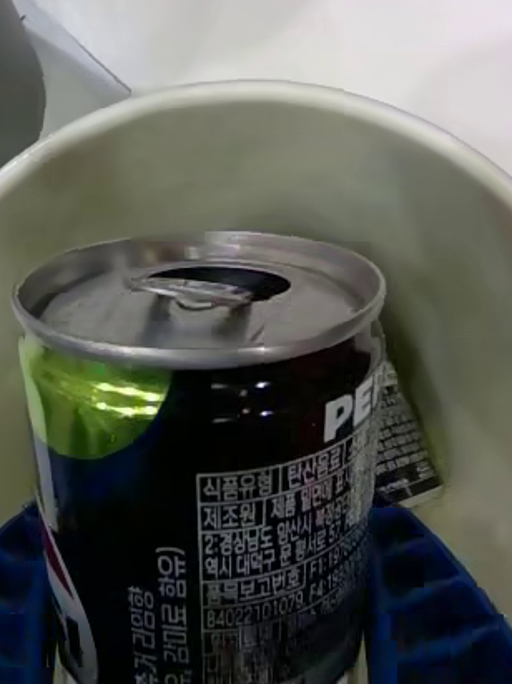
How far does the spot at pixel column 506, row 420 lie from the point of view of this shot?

About 243 millimeters.

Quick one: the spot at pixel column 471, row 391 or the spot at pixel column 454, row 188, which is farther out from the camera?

The spot at pixel column 471, row 391.

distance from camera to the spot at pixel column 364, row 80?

About 401 millimeters.

